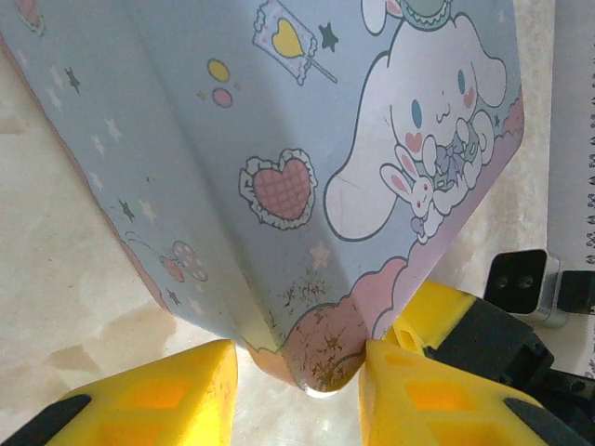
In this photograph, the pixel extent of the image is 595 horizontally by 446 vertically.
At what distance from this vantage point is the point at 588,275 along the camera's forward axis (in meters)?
0.201

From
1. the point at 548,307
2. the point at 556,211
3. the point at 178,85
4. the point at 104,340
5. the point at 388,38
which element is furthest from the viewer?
the point at 556,211

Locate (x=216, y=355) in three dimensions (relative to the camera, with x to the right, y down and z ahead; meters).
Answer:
(-0.017, 0.029, 0.081)

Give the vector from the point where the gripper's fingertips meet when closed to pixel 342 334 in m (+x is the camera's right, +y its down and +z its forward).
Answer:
(0.011, -0.009, -0.008)

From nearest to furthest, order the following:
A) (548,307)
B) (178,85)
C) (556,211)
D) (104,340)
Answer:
(178,85) < (104,340) < (548,307) < (556,211)

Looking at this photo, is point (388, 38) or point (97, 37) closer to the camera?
point (97, 37)

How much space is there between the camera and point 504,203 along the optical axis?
389 mm

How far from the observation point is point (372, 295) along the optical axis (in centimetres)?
9.1

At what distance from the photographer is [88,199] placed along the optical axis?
4.48 inches

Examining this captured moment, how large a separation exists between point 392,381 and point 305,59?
0.066 m

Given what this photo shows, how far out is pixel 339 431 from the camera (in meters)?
0.206

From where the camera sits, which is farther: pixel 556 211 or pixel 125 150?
pixel 556 211

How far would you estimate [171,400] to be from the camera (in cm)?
6.5

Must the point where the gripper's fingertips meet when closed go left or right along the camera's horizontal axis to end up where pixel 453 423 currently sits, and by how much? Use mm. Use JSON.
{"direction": "right", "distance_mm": 25}

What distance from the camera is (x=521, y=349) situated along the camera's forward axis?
6.61 inches

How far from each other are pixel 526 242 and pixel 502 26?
1.275 ft

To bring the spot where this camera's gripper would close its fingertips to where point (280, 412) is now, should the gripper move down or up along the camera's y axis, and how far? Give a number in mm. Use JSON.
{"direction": "down", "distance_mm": 55}

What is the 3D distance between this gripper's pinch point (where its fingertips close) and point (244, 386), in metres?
0.077

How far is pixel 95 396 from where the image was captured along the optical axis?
6.3cm

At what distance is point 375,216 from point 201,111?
0.048 meters

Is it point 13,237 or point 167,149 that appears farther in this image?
point 13,237

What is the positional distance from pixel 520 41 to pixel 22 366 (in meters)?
0.517

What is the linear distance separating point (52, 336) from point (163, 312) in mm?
35

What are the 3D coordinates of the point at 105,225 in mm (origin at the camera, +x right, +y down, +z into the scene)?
(-60, 0, 118)

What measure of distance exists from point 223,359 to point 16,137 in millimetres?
84

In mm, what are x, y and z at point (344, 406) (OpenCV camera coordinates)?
(30, 103, 208)

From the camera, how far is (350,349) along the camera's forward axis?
8.8cm
